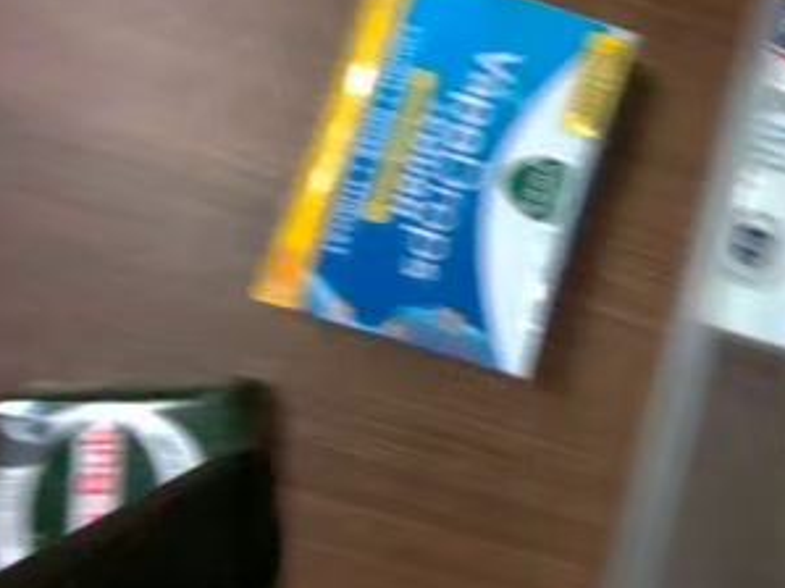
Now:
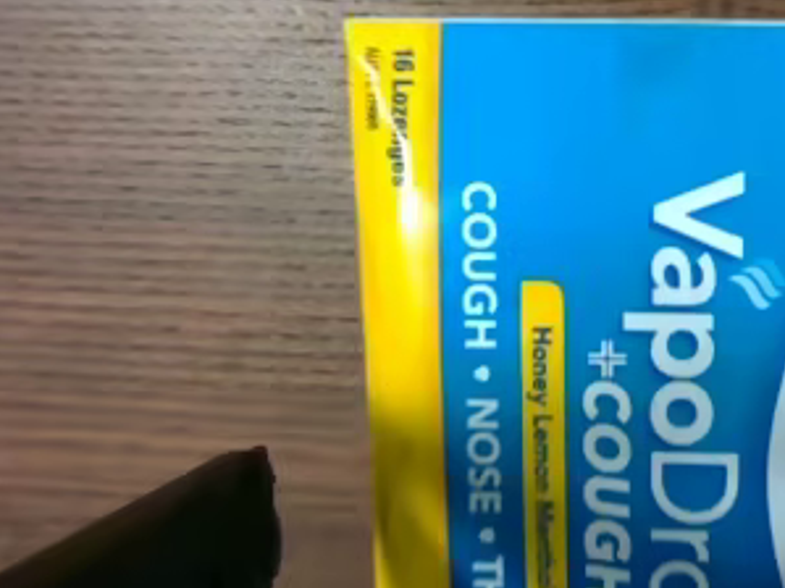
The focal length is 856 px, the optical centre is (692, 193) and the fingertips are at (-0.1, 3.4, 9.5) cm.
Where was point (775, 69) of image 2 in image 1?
[541, 21]
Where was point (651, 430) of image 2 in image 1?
[452, 143]
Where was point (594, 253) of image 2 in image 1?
[451, 65]
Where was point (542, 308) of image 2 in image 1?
[421, 80]
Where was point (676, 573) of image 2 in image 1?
[443, 210]
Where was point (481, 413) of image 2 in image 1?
[380, 115]
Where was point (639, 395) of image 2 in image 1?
[451, 127]
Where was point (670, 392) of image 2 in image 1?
[466, 129]
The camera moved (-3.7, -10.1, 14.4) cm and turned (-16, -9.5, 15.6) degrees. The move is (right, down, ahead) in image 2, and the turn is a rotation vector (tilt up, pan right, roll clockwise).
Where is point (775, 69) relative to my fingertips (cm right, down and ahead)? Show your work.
Same point in image 1: (541, 21)
Lens distortion: small
Corrected for the turn = (541, 21) rotated by (16, 9.5, -15.6) degrees = (599, -207)
Disparity in y = -207 - 69 = -276 px
Pixels from centre = -207 - 193 = -400 px
Depth = (focal length * move down - pixels from centre * move ahead) / disparity = (856 * (-10.1) - (-400) * 14.4) / (-276) = (-8645.6 - (-5760)) / (-276) = -2885.6 / (-276) = 10.5 cm
Right of the camera = (x - centre x) * depth / focal length = (775 - 692) * 10.5 / 856 = 1.0 cm
Down from the camera = (y - centre y) * depth / focal length = (69 - 193) * 10.5 / 856 = -1.5 cm
From the fingertips = (right, down, depth) - fingertips = (1.0, -1.5, 10.5) - (-0.1, 3.4, 9.5) = (1.1, -4.9, 1.0) cm
Between the fingers? no
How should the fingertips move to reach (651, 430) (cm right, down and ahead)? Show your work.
Same point in image 1: (452, 143)
Lens distortion: small
Corrected for the turn = (452, 143) rotated by (16, 9.5, -15.6) degrees = (554, -49)
Disparity in y = -49 - 430 = -479 px
Pixels from centre = -49 - 193 = -242 px
Depth = (focal length * move down - pixels from centre * move ahead) / disparity = (856 * (-10.1) - (-242) * 14.4) / (-479) = (-8645.6 - (-3484.8)) / (-479) = -5160.8 / (-479) = 10.8 cm
Right of the camera = (x - centre x) * depth / focal length = (651 - 692) * 10.8 / 856 = -0.5 cm
Down from the camera = (y - centre y) * depth / focal length = (430 - 193) * 10.8 / 856 = 3.0 cm
From the fingertips = (right, down, depth) - fingertips = (-0.5, 3.0, 10.8) - (-0.1, 3.4, 9.5) = (-0.4, -0.4, 1.3) cm
Between the fingers? maybe
